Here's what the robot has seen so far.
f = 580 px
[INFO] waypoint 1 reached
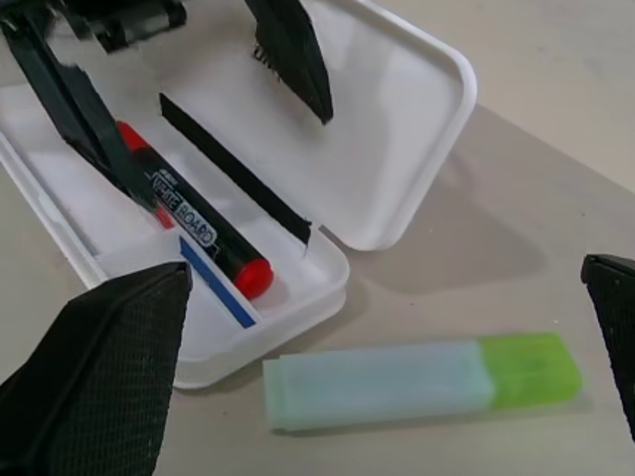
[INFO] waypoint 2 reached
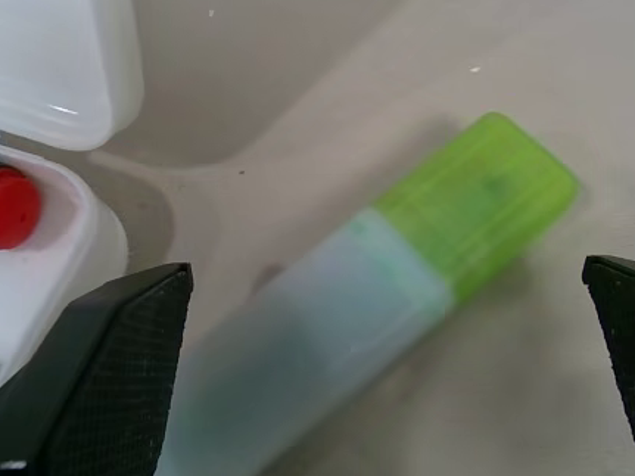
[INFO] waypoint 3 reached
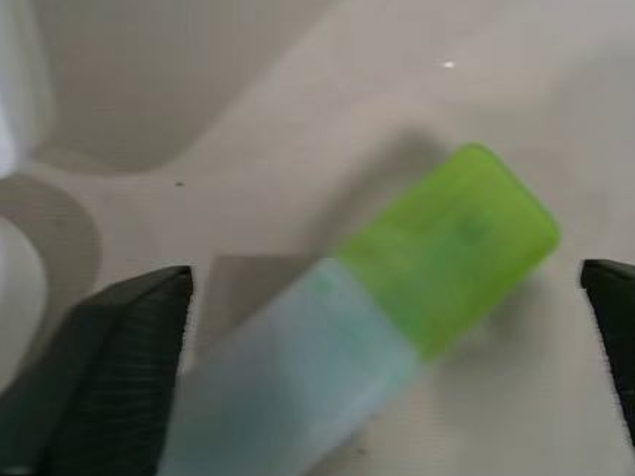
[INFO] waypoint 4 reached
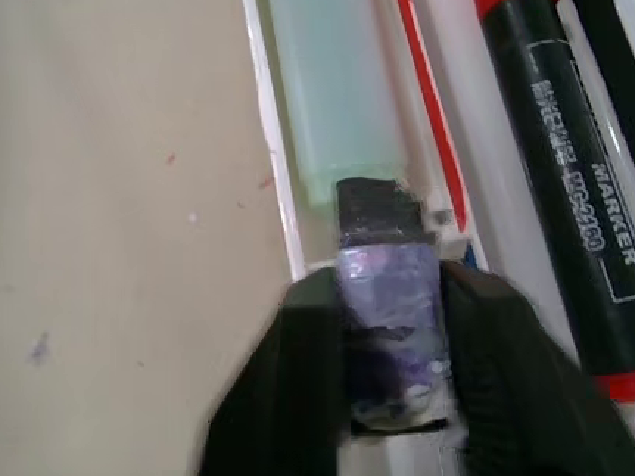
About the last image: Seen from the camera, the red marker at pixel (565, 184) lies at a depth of twelve centimetres.
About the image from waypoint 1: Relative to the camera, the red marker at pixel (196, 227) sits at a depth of twenty-three centimetres.
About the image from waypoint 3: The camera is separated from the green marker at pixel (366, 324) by ten centimetres.
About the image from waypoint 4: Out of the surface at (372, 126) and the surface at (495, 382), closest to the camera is the surface at (495, 382).
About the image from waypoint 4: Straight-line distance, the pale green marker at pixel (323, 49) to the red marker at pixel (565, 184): six centimetres.
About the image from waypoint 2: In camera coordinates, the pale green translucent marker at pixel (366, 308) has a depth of ten centimetres.
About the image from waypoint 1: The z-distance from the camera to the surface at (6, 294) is twenty-two centimetres.
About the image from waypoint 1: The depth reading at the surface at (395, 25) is twenty-two centimetres.
